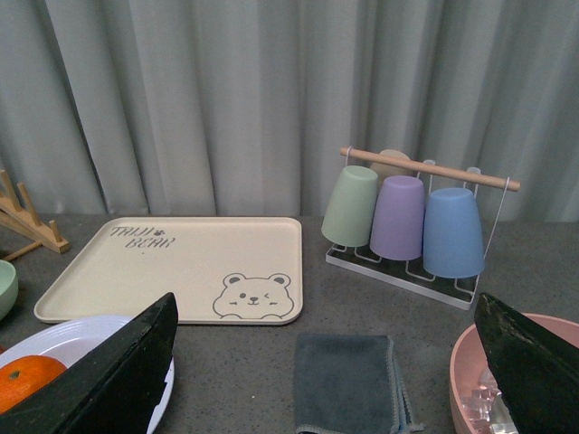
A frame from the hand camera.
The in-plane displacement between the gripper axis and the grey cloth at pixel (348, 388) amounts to 5.6 cm to the right and 28.7 cm down.
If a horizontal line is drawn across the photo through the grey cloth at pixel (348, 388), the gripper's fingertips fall above it.
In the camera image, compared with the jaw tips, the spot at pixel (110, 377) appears lower.
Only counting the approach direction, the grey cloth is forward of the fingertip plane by 17.4 cm.
